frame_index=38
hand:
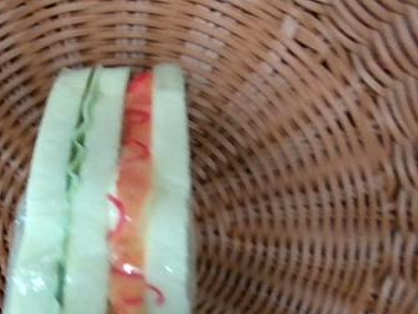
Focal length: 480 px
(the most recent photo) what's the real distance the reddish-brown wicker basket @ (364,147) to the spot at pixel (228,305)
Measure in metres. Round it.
Approximately 0.09 metres.
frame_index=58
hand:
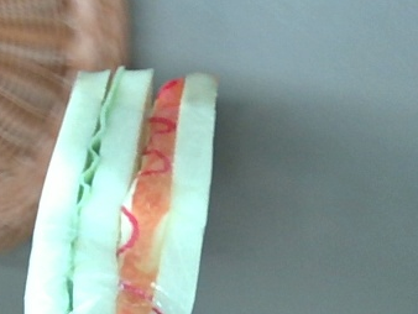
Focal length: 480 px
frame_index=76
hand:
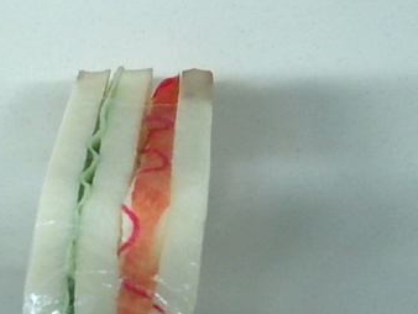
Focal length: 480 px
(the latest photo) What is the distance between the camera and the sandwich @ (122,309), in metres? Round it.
The sandwich @ (122,309) sits about 0.11 metres away.
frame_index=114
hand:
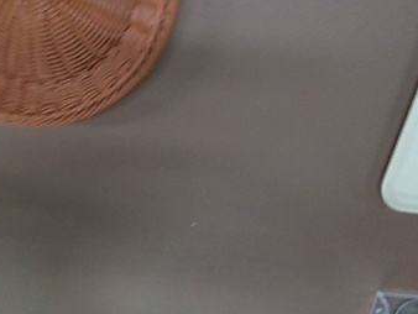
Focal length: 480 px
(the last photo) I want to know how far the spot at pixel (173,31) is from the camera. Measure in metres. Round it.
0.51 metres or so.
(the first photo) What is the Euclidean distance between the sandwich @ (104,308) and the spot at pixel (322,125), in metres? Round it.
~0.12 metres
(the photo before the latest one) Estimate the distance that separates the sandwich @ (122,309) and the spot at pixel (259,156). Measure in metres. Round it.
Around 0.12 metres.
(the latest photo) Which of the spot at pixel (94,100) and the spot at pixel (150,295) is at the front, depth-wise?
The spot at pixel (94,100), by the look of it.
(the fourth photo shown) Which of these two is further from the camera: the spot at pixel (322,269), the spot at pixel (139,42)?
the spot at pixel (322,269)
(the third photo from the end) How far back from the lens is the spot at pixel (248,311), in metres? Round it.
The depth is 0.33 metres.
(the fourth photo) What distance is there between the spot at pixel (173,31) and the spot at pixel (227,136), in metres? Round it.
The distance is about 0.13 metres.
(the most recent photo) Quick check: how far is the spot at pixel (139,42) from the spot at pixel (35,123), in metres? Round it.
approx 0.13 metres
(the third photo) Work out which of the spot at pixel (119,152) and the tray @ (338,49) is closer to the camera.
The nearer one is the spot at pixel (119,152).
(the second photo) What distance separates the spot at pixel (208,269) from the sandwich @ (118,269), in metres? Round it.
I'd say 0.21 metres.
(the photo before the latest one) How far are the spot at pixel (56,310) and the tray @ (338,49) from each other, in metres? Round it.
I get 0.15 metres.
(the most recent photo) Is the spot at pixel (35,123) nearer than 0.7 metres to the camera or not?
Yes.
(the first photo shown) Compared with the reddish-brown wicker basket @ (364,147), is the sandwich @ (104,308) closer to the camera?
Yes.
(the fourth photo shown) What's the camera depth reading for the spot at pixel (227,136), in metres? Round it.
Looks like 0.56 metres.
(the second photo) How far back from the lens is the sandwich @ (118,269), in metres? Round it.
Close to 0.12 metres.
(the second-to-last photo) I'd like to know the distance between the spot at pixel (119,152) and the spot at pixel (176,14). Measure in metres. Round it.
About 0.08 metres.
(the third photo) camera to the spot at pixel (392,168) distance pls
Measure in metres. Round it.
It's roughly 0.22 metres from the lens.
